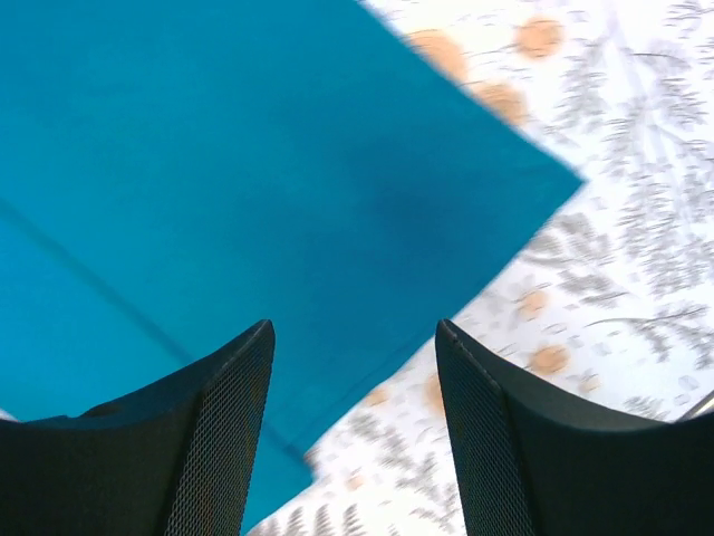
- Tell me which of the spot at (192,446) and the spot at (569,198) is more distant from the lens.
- the spot at (569,198)
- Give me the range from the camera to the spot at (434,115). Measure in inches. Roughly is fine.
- about 9 inches
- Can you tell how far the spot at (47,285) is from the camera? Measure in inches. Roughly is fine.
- about 10 inches
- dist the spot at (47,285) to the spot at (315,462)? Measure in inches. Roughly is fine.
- about 8 inches
